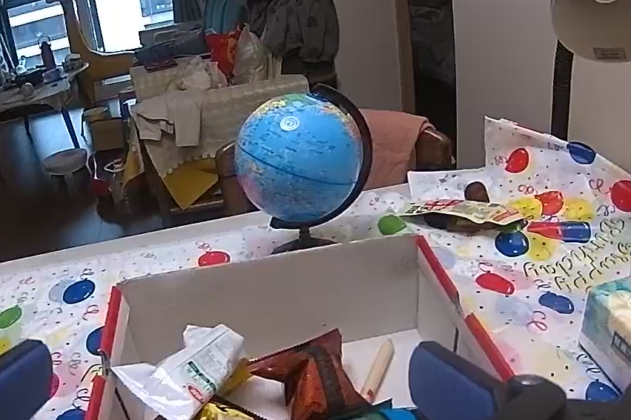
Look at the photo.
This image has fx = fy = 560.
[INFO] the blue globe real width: 0.130 meters.
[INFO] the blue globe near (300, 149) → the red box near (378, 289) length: 0.154 meters.
